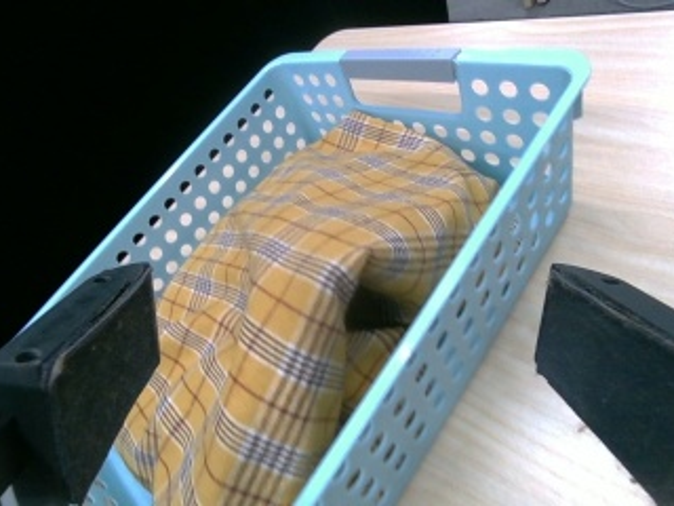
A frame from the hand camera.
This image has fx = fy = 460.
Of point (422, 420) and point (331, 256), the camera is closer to point (331, 256).
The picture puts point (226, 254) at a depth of 25.0 cm.
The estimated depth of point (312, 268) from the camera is 15.6 cm.
